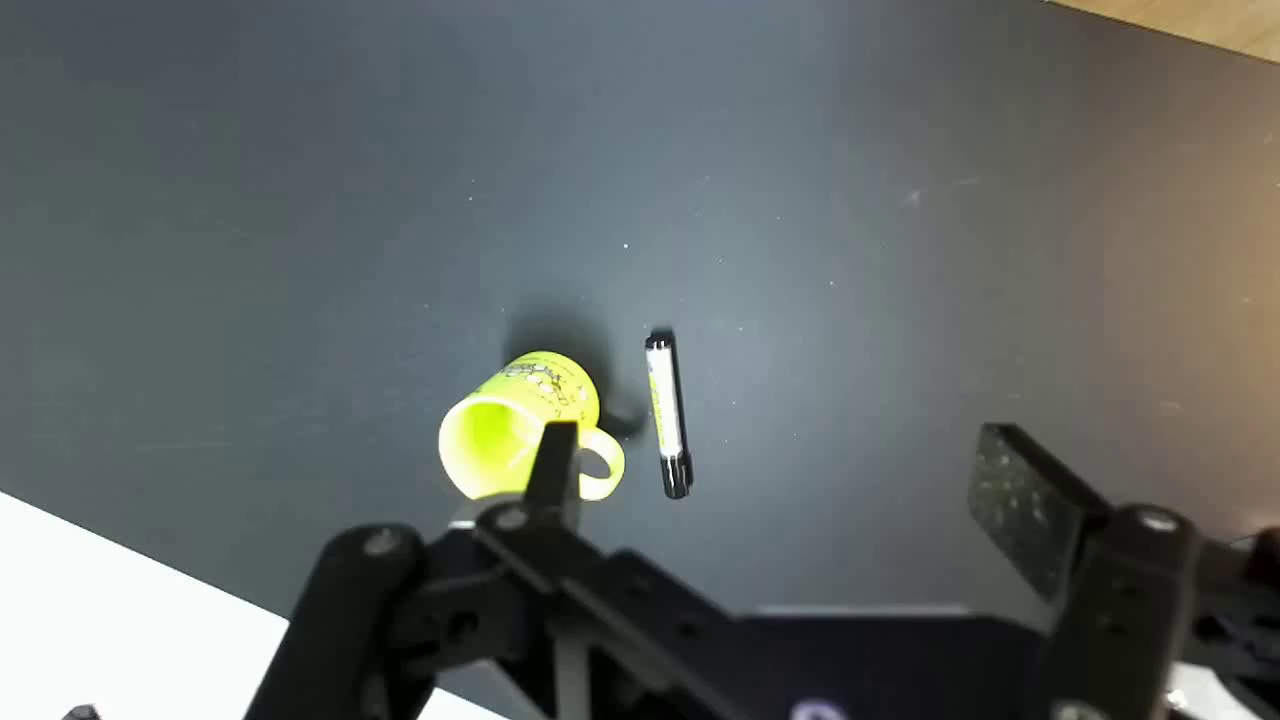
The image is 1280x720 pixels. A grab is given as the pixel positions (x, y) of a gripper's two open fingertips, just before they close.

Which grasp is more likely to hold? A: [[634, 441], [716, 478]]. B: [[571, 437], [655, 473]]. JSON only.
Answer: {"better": "B", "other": "misses"}

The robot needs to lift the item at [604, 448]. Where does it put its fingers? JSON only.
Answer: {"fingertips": [[590, 456], [639, 452]]}

